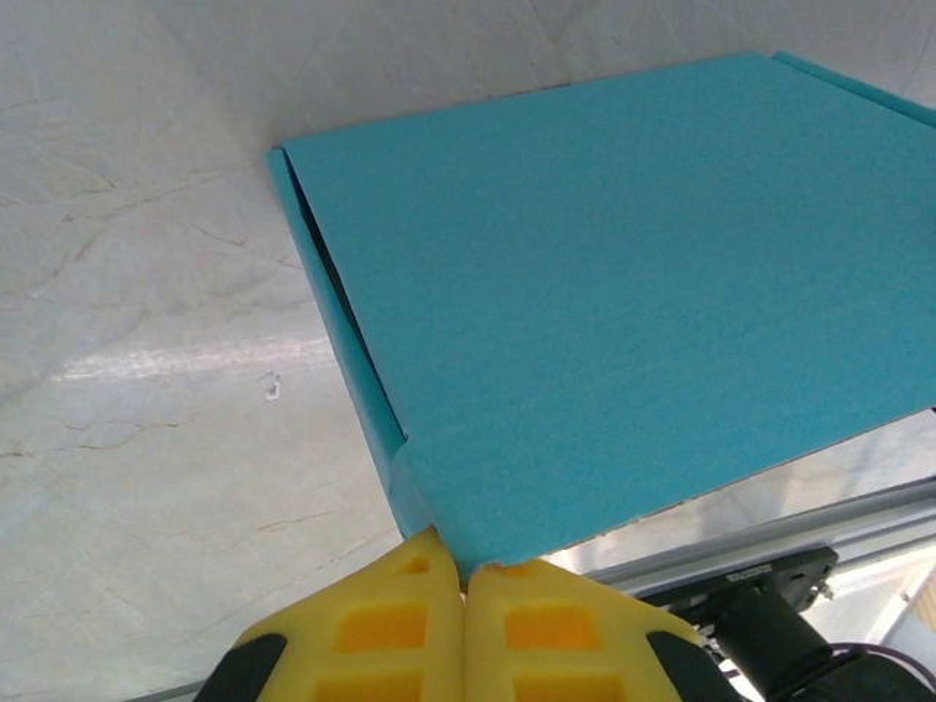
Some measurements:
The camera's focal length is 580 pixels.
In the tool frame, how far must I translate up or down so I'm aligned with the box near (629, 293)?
0.030 m up
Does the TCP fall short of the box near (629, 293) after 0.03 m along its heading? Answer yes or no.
yes
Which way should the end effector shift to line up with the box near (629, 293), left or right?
right
